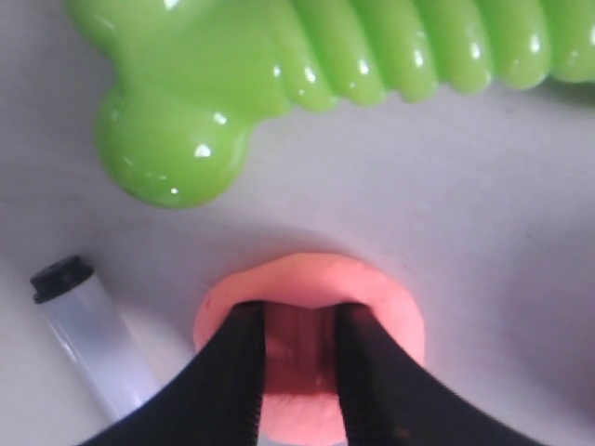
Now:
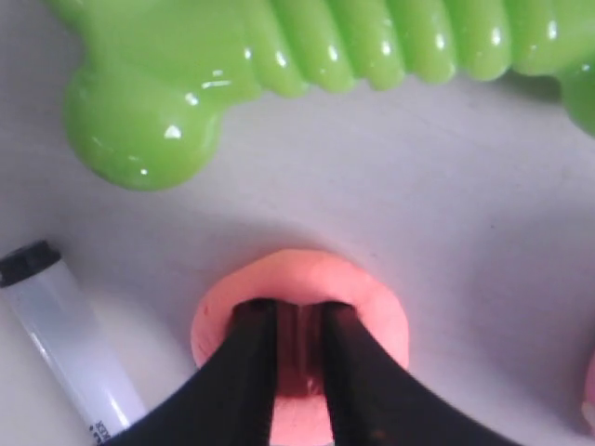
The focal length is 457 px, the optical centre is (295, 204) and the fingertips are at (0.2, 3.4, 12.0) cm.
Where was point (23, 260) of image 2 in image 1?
[58, 277]
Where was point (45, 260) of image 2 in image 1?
[78, 276]
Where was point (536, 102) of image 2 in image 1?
[579, 108]
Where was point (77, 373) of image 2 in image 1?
[105, 375]
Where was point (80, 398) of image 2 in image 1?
[105, 398]
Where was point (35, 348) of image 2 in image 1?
[67, 356]
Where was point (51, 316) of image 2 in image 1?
[84, 327]
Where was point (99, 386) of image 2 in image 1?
[125, 386]
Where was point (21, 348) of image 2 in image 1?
[54, 355]
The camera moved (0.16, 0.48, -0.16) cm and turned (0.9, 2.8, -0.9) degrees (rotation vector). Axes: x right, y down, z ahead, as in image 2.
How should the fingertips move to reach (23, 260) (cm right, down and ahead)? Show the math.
In image 1: (58, 277)
Lens distortion: small
With the camera's turn undone = (58, 277) rotated by (-0.9, -2.8, 0.9) degrees = (27, 282)
Parallax in y = 282 - 260 = 22 px
Pixels from centre = 282 - 204 = 78 px
Depth = (focal length · move down - pixels from centre · move ahead) / parallax = (457 · 0.48 - 78 · (-0.16)) / 22 = (219.36 - (-12.48)) / 22 = 231.84 / 22 = 10.5 cm
Right of the camera = (x - centre x) · depth / focal length = (23 - 295) · 10.5 / 457 = -6.2 cm
Down from the camera = (y - centre y) · depth / focal length = (260 - 204) · 10.5 / 457 = 1.3 cm
Offset = (right, down, depth) - fingertips = (-6.2, 1.3, 10.5) - (0.2, 3.4, 12.0) = (-6.4, -2.1, -1.5) cm
Would the fingertips close on that exact spot? no
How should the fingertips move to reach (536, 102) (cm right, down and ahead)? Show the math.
In image 1: (579, 108)
Lens distortion: small
With the camera's turn undone = (579, 108) rotated by (-0.9, -2.8, 0.9) degrees = (549, 122)
Parallax in y = 122 - 102 = 20 px
Pixels from centre = 122 - 204 = -82 px
Depth = (focal length · move down - pixels from centre · move ahead) / parallax = (457 · 0.48 - (-82) · (-0.16)) / 20 = (219.36 - 13.12) / 20 = 206.24 / 20 = 10.3 cm
Right of the camera = (x - centre x) · depth / focal length = (536 - 295) · 10.3 / 457 = 5.4 cm
Down from the camera = (y - centre y) · depth / focal length = (102 - 204) · 10.3 / 457 = -2.3 cm
Offset = (right, down, depth) - fingertips = (5.4, -2.3, 10.3) - (0.2, 3.4, 12.0) = (5.2, -5.7, -1.7) cm
Would the fingertips close on that exact spot? no
